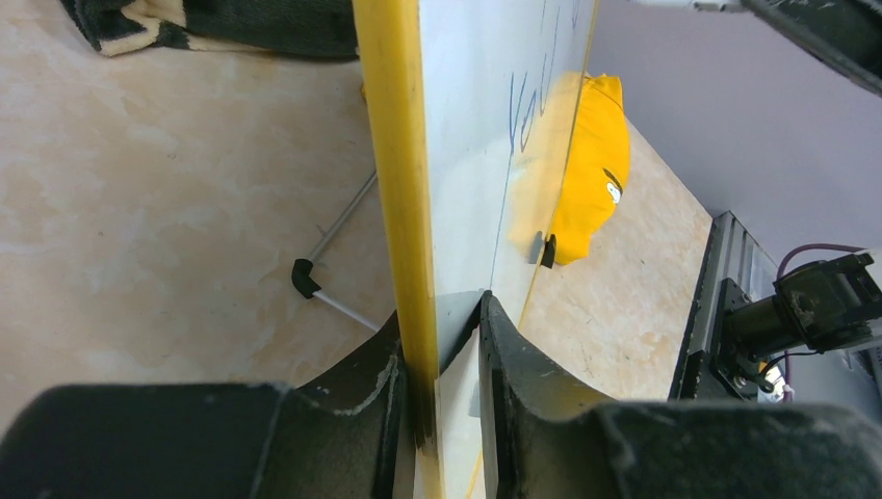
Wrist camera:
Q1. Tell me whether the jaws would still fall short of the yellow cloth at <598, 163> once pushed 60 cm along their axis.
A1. no

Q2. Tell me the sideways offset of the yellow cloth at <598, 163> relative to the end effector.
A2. right: 16.2 cm

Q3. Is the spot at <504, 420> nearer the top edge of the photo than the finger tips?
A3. no

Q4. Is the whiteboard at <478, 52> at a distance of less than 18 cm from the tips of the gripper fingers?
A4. yes

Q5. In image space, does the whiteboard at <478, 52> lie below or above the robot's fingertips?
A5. above

